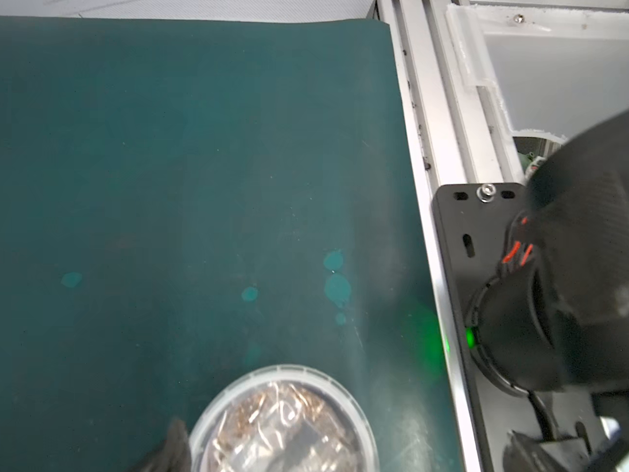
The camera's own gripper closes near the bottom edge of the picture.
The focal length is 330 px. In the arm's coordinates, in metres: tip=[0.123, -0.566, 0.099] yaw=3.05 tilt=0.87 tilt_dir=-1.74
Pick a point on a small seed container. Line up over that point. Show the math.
Small seed container: at (285, 469)
Spot straight below the gripper: (342, 443)
Error right in the image ≈ -0.019 m
Error up in the image ≈ -0.007 m
Image right, in the arm's axes = (cos(yaw), sin(yaw)) = (cos(3.05), sin(3.05)) = (-0.996, 0.091)
Image up, in the arm's axes = (-sin(yaw), cos(yaw)) = (-0.091, -0.996)
Move = error right × image right + error up × image up = -0.019 × (-0.996, 0.091) + (-0.007) × (-0.091, -0.996) = (0.020, 0.005) m
Goal = tip + move = (0.123, -0.566) + (0.020, 0.005) = (0.143, -0.561) m
Length of the move = √(0.020² + 0.005²) = 0.021 m
Lined up before moving (within 0.02 m)? 0.021 ≥ 0.02, so no
